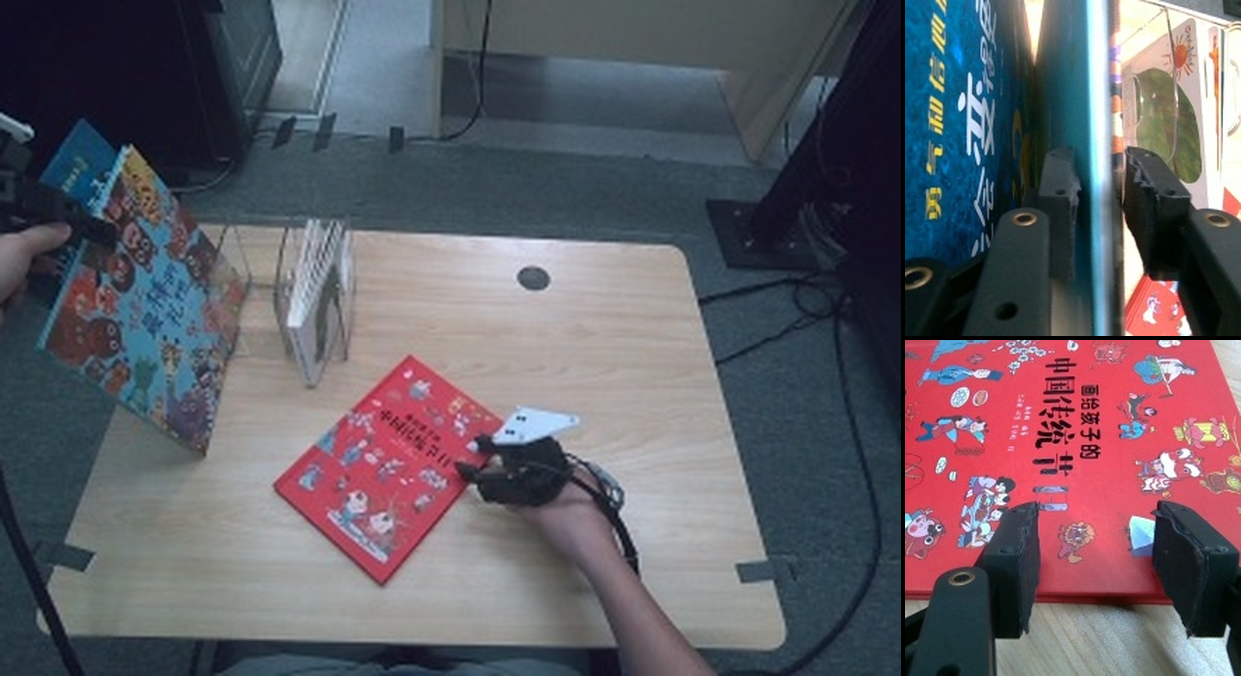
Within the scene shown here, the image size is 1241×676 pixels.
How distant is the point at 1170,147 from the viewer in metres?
0.297

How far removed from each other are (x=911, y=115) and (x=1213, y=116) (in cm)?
25.9

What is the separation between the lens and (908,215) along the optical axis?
7.1 centimetres

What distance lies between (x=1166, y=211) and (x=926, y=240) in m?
0.063

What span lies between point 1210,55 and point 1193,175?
0.366 feet

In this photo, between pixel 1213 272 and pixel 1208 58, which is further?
pixel 1208 58

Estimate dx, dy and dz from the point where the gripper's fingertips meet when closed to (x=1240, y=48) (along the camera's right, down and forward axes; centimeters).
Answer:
(15.5, -11.9, 18.6)

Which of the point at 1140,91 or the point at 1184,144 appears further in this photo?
the point at 1140,91

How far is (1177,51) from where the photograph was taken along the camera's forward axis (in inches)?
10.94

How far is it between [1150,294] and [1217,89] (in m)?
0.254

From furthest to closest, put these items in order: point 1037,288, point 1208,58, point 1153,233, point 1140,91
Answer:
point 1140,91
point 1208,58
point 1153,233
point 1037,288

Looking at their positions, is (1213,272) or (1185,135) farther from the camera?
(1185,135)

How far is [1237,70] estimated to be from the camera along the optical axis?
0.299 meters

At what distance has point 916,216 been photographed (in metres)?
0.086

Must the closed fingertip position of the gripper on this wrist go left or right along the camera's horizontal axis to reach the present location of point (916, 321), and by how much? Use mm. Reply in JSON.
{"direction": "left", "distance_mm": 34}

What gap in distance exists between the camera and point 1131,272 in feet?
1.260

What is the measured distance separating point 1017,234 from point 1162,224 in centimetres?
3.7

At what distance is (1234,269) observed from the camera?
5.8 cm

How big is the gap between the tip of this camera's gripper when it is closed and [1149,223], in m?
0.035

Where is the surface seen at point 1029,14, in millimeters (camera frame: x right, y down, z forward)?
(-52, -182, 358)

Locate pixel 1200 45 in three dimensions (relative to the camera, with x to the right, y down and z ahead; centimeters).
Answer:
(11.1, -10.7, 26.4)

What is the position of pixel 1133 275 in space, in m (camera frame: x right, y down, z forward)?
(0.077, 0.136, 0.386)

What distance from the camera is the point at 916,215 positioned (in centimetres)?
8.6

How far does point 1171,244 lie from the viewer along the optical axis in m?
0.081

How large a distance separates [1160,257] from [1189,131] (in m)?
0.220

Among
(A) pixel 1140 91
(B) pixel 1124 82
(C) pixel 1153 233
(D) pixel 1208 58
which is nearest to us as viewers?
(C) pixel 1153 233

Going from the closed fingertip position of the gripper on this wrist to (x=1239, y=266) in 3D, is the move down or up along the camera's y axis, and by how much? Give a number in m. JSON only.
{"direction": "down", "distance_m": 0.017}
